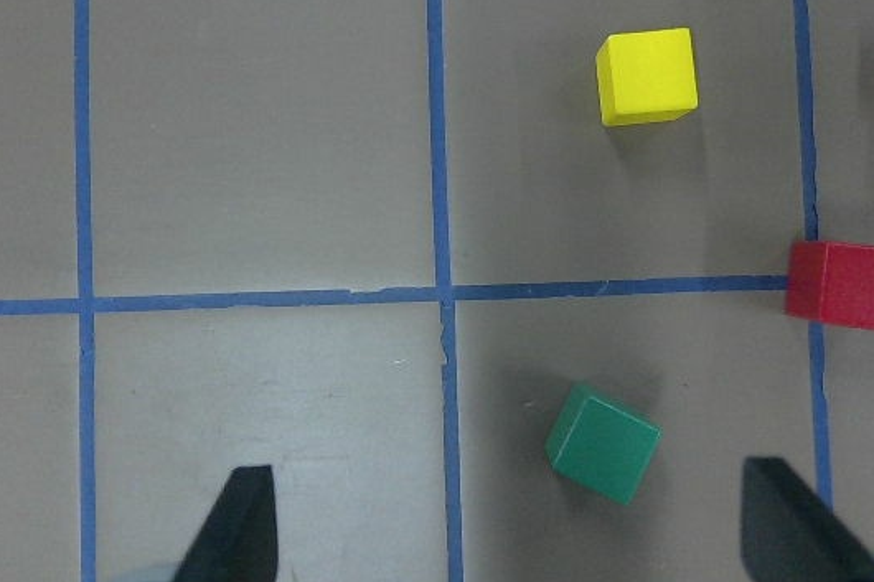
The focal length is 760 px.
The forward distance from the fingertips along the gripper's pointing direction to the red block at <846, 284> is 287 mm.
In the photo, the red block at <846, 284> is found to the right of the gripper.
